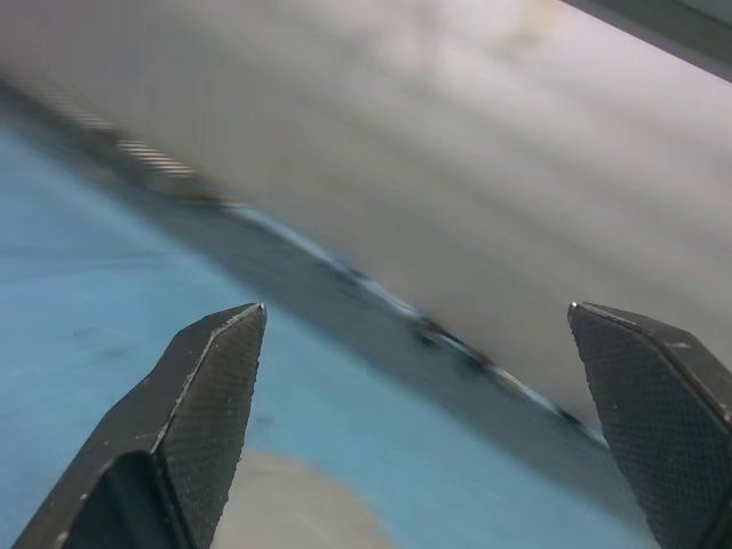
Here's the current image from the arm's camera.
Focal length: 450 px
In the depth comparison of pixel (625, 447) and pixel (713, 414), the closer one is pixel (713, 414).
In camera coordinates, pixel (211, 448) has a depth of seven centimetres.
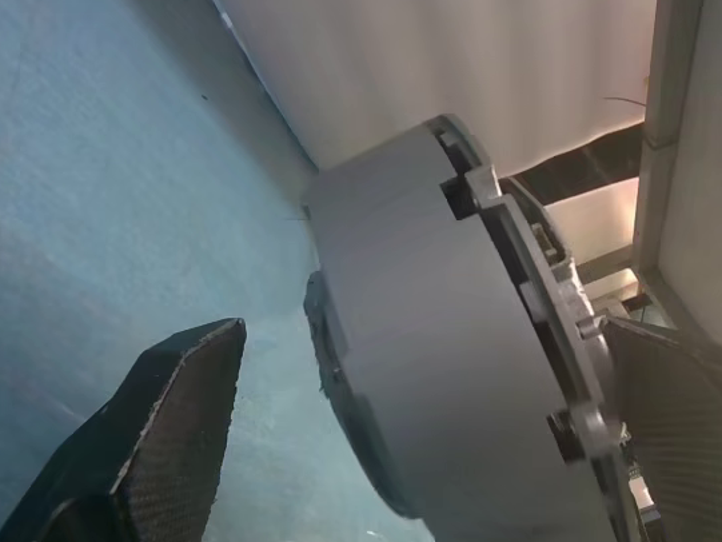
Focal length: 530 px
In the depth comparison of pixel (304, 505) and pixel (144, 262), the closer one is pixel (144, 262).
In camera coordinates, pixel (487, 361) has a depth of eight centimetres.
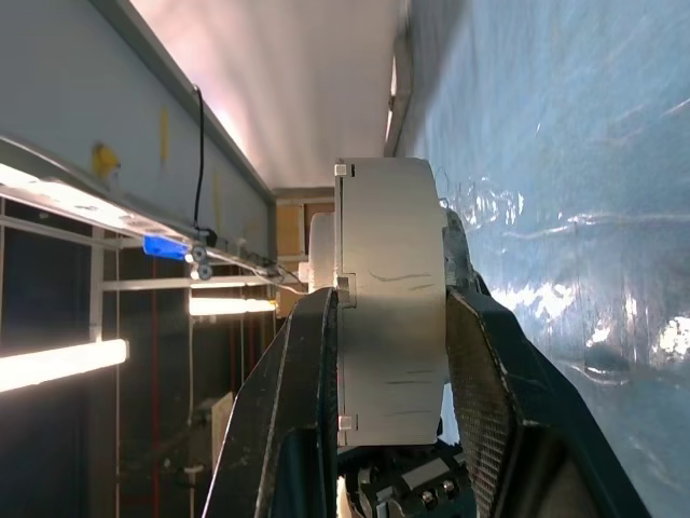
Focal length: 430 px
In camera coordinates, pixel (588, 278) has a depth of twenty centimetres.
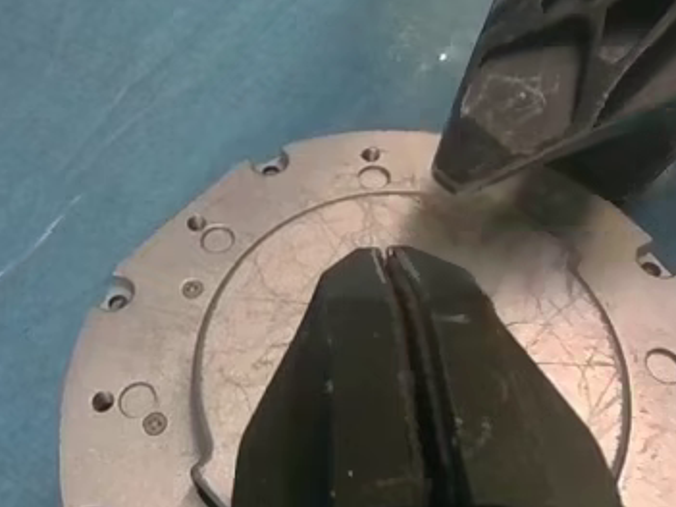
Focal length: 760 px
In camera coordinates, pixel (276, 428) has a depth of seven centimetres.
